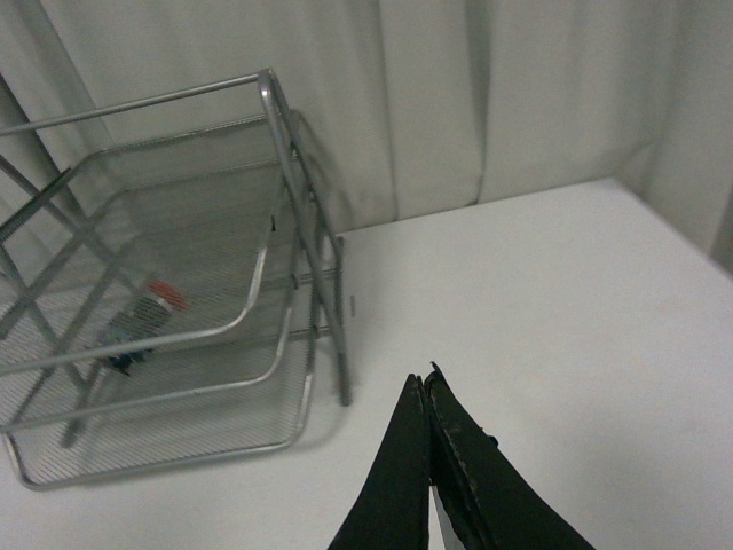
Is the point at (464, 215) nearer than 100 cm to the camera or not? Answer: Yes.
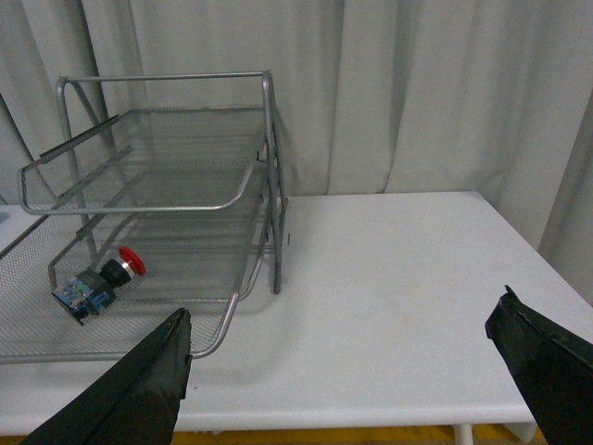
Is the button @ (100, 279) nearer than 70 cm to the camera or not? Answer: Yes.
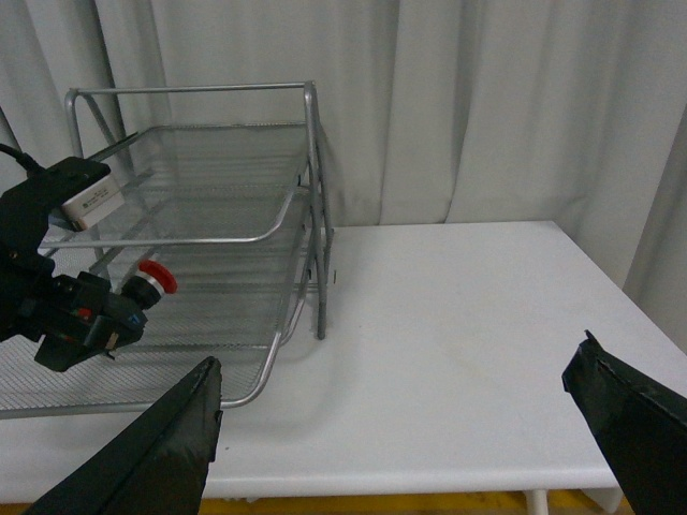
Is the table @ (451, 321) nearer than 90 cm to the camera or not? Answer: Yes.
